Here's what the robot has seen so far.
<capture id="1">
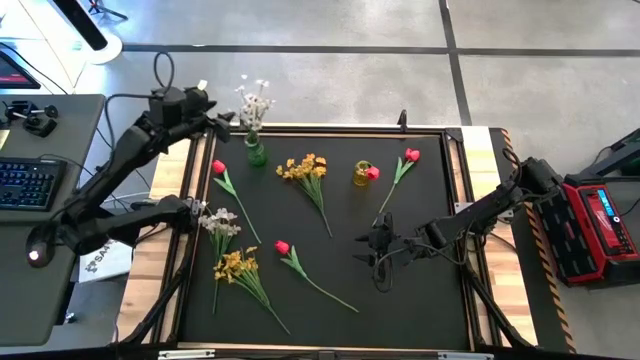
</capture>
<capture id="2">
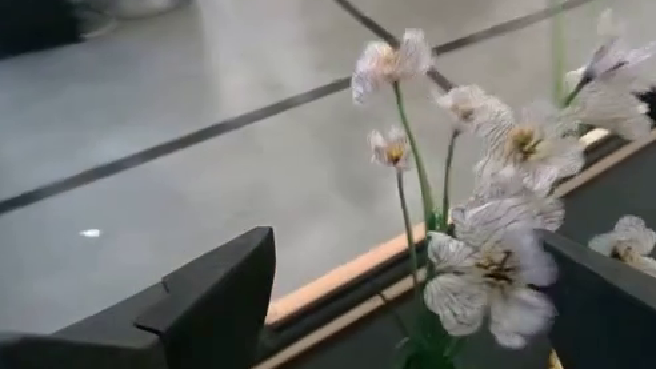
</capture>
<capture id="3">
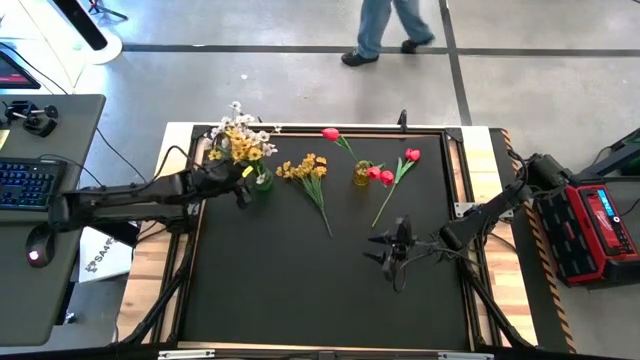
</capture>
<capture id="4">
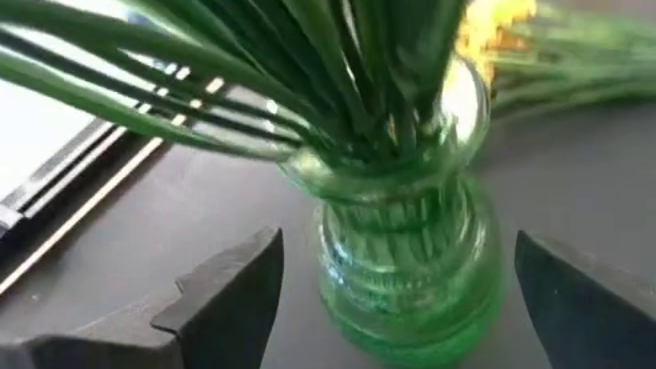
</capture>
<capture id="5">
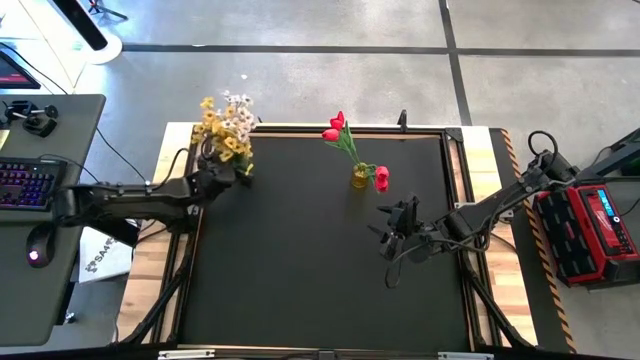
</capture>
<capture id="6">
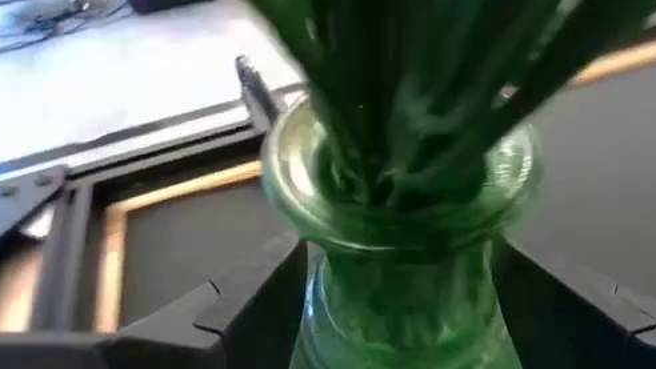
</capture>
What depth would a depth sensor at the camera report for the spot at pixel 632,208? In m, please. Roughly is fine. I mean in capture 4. 0.2
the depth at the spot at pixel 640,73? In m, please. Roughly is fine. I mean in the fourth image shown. 0.2
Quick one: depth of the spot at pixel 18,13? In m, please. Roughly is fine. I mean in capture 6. 2.8
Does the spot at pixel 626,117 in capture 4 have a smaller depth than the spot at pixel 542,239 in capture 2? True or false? false
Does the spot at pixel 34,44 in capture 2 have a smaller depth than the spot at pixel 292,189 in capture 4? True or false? false
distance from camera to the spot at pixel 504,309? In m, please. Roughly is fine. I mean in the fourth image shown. 0.2
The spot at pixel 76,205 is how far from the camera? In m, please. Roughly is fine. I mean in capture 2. 1.7
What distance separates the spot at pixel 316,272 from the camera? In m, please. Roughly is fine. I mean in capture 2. 1.5
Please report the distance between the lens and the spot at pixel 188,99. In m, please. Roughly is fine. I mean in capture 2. 2.1
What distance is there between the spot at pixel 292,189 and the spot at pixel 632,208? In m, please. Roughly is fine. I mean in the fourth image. 0.2
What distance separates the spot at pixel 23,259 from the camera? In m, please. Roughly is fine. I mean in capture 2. 1.6
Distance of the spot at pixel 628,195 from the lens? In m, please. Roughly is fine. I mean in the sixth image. 0.2
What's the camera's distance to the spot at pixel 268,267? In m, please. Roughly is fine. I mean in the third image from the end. 0.1
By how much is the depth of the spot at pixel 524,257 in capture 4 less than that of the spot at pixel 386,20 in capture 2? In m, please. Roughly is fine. 2.5
